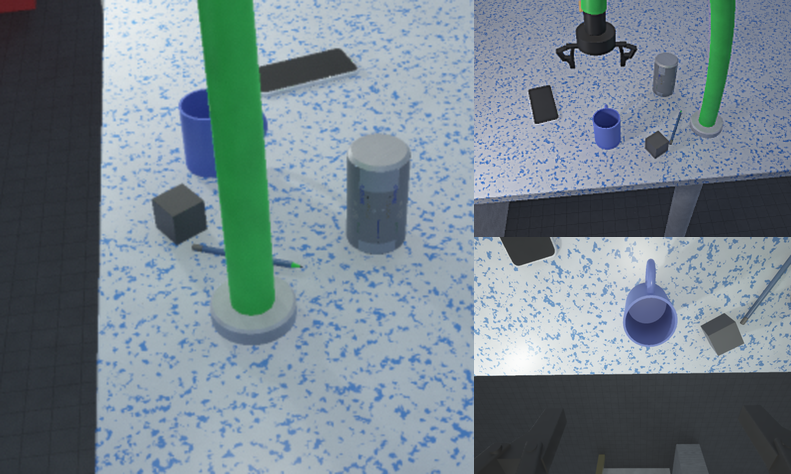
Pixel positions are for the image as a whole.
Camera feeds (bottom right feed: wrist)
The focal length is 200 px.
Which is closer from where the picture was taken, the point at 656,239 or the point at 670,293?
the point at 656,239

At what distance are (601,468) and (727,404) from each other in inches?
50.52

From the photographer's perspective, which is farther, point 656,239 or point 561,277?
point 561,277

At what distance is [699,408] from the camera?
162.5 centimetres

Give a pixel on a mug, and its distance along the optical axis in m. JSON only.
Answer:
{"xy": [649, 312], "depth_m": 0.328}

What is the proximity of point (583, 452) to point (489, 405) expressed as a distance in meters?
0.949

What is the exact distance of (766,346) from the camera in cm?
36.2

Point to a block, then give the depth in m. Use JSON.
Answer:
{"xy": [723, 334], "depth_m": 0.303}

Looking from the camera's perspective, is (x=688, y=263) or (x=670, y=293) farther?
(x=670, y=293)

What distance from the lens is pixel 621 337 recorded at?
356 millimetres

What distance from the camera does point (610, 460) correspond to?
78.97 inches

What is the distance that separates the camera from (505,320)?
0.342m

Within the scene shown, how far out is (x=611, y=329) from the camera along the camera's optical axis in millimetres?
348

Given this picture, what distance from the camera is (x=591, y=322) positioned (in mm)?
342

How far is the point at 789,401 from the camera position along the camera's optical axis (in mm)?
1574

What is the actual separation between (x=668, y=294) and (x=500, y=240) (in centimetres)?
25.9

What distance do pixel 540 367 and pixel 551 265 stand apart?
0.199m

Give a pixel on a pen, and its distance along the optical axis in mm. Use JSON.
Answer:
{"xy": [766, 290], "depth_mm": 304}

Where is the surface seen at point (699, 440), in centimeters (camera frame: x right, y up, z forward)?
(62.5, -79.7, 183.0)

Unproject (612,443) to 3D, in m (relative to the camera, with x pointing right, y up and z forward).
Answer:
(-0.197, -0.849, 1.872)
